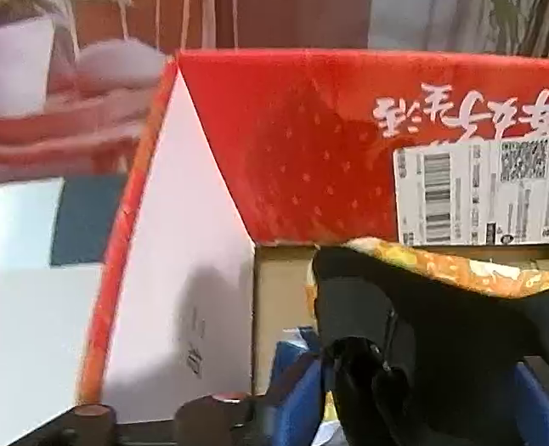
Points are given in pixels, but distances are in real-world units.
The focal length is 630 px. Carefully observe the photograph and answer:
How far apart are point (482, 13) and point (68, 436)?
503 mm

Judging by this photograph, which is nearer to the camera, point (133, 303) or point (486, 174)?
point (133, 303)

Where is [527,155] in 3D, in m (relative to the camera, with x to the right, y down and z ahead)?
(0.125, -0.034, 0.299)

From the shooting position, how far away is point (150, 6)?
47.9 cm

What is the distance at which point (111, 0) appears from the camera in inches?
18.51

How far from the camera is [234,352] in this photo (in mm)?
276

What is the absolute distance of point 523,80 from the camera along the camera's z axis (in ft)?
0.898

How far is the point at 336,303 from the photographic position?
0.155 metres

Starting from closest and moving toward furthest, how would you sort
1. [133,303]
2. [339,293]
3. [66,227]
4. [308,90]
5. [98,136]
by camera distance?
[339,293]
[133,303]
[308,90]
[66,227]
[98,136]

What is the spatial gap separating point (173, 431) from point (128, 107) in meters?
0.476

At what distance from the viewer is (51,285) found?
35.6 centimetres

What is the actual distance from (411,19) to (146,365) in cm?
40.9

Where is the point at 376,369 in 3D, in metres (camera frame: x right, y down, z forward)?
(0.023, 0.034, 0.144)

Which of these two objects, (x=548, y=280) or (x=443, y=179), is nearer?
(x=548, y=280)

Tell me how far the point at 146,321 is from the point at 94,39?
0.360 m

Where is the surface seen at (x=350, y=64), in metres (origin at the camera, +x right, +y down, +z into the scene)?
(0.032, -0.070, 0.274)

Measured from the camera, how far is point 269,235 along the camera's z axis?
0.342 m

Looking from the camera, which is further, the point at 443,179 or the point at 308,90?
the point at 443,179

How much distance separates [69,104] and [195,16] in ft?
0.442

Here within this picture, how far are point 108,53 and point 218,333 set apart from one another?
32.2 cm

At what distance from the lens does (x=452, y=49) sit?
52.8cm

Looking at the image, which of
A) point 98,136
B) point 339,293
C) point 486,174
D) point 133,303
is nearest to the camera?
point 339,293

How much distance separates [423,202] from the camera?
0.322m
